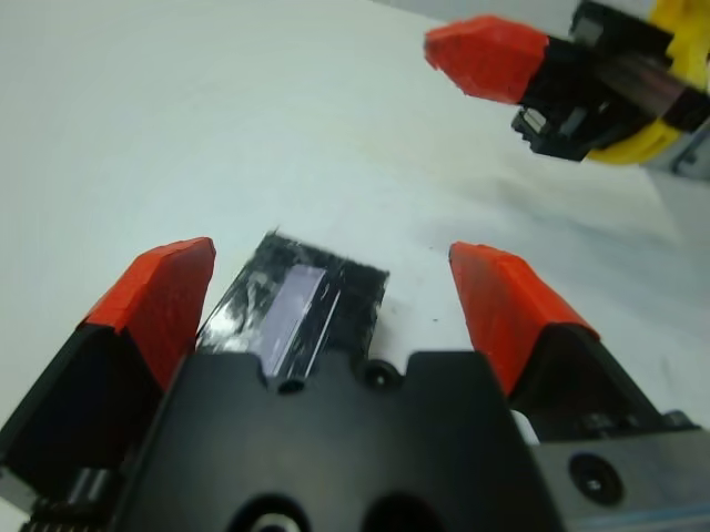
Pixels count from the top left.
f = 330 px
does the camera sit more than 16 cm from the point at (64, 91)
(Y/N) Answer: Y.
